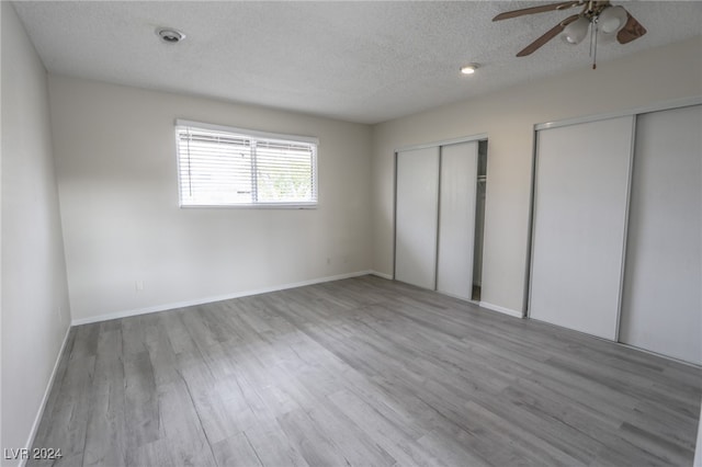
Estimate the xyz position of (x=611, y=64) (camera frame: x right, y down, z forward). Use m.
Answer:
(2.33, -1.52, 2.90)

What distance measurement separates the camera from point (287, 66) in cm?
298

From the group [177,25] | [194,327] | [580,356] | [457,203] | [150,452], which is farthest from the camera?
[457,203]

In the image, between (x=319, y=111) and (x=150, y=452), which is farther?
(x=319, y=111)

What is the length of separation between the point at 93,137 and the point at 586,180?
4971mm

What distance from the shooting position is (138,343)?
9.85ft

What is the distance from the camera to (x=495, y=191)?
151 inches

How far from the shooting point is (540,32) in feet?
7.86

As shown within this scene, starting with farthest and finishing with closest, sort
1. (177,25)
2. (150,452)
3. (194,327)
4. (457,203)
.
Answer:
1. (457,203)
2. (194,327)
3. (177,25)
4. (150,452)

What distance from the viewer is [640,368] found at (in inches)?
102

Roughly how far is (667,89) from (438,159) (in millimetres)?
2320

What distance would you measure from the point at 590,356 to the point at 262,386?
2732 mm

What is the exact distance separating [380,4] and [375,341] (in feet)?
8.81

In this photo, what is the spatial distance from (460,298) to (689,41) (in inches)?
127

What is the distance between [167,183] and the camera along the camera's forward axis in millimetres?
3791

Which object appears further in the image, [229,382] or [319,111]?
[319,111]

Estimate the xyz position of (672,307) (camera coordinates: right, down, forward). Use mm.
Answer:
(2696, 620, 2709)

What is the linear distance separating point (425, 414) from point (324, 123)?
4197 mm

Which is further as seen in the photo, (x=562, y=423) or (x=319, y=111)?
(x=319, y=111)

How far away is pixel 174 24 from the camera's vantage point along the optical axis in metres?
2.28

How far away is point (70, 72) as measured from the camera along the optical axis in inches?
123

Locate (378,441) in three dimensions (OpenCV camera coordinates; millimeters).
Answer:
(157, 1165, 1813)

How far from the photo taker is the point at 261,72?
3.12 meters
